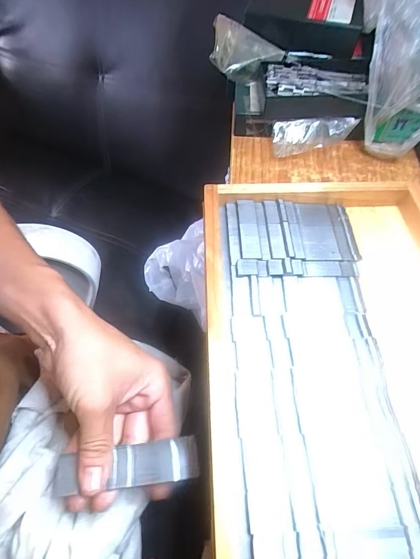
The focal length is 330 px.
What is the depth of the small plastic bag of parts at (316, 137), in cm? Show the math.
Endpoints: (271, 132), (358, 123)
Real span ≈ 9.3 cm
Apparent span = √((358 - 271)² + (132 - 123)²) = 87 px
Depth = focal length × real span / apparent span = 330 × 9.3 / 87 = 35.3 cm
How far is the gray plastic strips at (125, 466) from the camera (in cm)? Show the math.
Endpoints: (53, 477), (198, 456)
Real span ≈ 10.8 cm
Apparent span = √((198 - 53)² + (477 - 456)²) = 147 px
Depth = focal length × real span / apparent span = 330 × 10.8 / 147 = 24.2 cm
